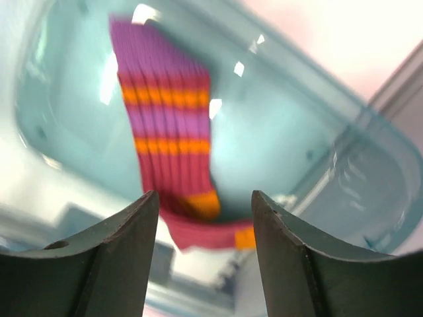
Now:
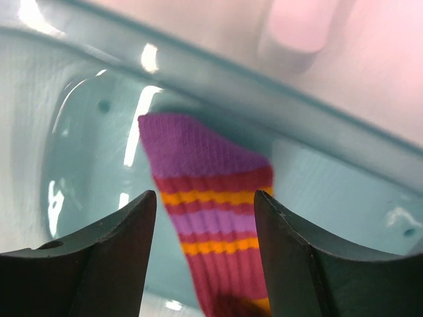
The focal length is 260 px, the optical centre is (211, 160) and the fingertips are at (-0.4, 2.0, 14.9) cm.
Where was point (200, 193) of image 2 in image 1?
[153, 93]
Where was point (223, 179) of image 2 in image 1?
[172, 82]
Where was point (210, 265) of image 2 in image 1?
[156, 160]
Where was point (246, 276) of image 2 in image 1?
[185, 177]
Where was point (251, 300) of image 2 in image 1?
[186, 199]
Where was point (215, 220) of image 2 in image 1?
[163, 119]
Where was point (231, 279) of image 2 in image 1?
[172, 178]
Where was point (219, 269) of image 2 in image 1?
[163, 167]
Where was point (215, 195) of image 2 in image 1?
[164, 95]
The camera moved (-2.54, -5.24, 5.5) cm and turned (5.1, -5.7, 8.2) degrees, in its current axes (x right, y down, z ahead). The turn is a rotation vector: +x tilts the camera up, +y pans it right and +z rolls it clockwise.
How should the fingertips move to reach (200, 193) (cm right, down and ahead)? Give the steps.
Match in image 1: (153, 93)
Lens distortion: small
Corrected for the turn = (153, 93) rotated by (-5.1, 5.7, -8.2) degrees = (173, 125)
Shift in y = 125 - 193 = -68 px
Pixels from centre = 125 - 160 = -35 px
Depth = (focal length * move down - pixels from centre * move ahead) / shift = (260 * (-5.24) - (-35) * 5.5) / (-68) = (-1362.4 - (-192.5)) / (-68) = -1169.9 / (-68) = 17.2 cm
Right of the camera = (x - centre x) * depth / focal length = (200 - 211) * 17.2 / 260 = -0.7 cm
Down from the camera = (y - centre y) * depth / focal length = (193 - 160) * 17.2 / 260 = 2.2 cm
Offset = (right, down, depth) - fingertips = (-0.7, 2.2, 17.2) - (-0.4, 2.0, 14.9) = (-0.3, 0.2, 2.3) cm
Between the fingers? no
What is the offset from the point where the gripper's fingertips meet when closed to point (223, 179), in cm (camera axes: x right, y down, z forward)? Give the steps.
Match in image 1: (172, 82)
Lens distortion: small
Corrected for the turn = (172, 82) rotated by (-5.1, 5.7, -8.2) degrees = (190, 112)
Shift in y = 112 - 179 = -67 px
Pixels from centre = 112 - 160 = -48 px
Depth = (focal length * move down - pixels from centre * move ahead) / shift = (260 * (-5.24) - (-48) * 5.5) / (-67) = (-1362.4 - (-264)) / (-67) = -1098.4 / (-67) = 16.4 cm
Right of the camera = (x - centre x) * depth / focal length = (223 - 211) * 16.4 / 260 = 0.8 cm
Down from the camera = (y - centre y) * depth / focal length = (179 - 160) * 16.4 / 260 = 1.2 cm
Offset = (right, down, depth) - fingertips = (0.8, 1.2, 16.4) - (-0.4, 2.0, 14.9) = (1.2, -0.8, 1.5) cm
Between the fingers? no
